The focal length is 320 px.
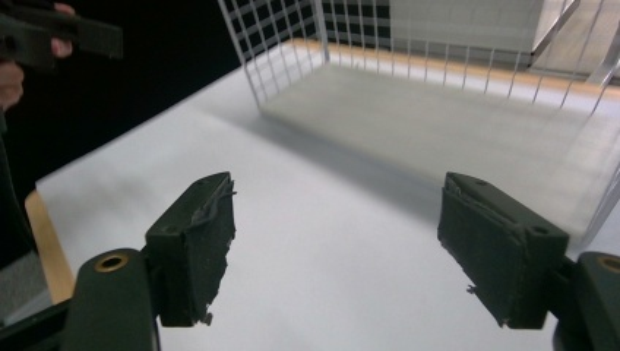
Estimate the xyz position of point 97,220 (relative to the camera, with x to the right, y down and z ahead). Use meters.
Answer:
(-0.251, 0.053, 0.373)

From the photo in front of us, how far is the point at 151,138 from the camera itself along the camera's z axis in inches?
18.87

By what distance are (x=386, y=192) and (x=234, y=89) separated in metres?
0.342

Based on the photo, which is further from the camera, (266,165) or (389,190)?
(266,165)

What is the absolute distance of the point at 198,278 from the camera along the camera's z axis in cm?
7.2

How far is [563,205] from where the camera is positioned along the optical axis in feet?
0.798

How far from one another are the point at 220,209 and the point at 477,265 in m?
0.068

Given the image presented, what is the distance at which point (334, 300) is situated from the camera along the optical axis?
0.807ft

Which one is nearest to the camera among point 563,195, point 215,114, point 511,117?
point 563,195

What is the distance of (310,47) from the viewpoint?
58.3 cm

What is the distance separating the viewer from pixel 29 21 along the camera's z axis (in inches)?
9.71

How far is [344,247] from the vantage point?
0.276 meters

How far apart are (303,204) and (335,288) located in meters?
0.097

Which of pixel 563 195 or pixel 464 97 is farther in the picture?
pixel 464 97

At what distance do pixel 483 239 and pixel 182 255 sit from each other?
0.228 feet

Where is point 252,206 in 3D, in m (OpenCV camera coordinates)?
(-0.060, 0.033, 0.335)

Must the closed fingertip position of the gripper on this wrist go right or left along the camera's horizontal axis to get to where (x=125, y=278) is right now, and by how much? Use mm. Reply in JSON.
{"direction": "left", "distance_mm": 43}

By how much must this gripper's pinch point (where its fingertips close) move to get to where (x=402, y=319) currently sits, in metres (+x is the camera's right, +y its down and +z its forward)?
(0.058, 0.096, 0.113)

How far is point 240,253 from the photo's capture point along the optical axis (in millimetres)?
296

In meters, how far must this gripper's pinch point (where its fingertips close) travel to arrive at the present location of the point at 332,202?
0.205

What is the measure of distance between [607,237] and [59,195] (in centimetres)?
58.6

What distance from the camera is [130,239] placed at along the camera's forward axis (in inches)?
13.37

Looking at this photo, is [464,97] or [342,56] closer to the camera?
[464,97]

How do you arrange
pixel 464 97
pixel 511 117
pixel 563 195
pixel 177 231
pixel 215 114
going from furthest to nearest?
pixel 215 114 → pixel 464 97 → pixel 511 117 → pixel 563 195 → pixel 177 231

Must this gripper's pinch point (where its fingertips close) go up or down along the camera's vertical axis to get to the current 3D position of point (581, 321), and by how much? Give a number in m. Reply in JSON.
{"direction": "down", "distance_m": 0.020}

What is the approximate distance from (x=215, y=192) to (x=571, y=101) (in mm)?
401

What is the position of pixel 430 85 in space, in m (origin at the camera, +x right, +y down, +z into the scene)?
(0.157, -0.116, 0.410)
